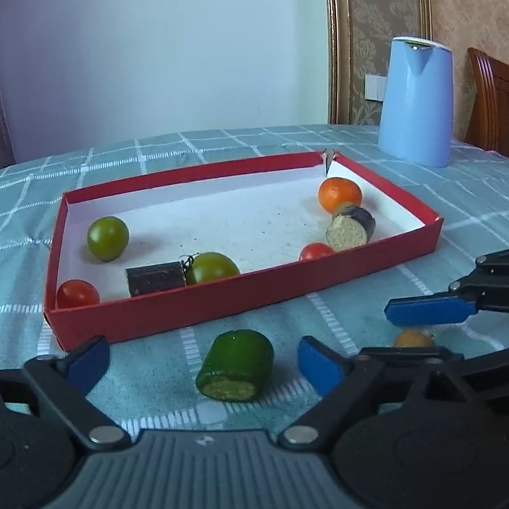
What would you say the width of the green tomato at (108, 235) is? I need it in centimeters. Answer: 3.3 centimeters
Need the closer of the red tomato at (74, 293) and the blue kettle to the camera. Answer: The red tomato
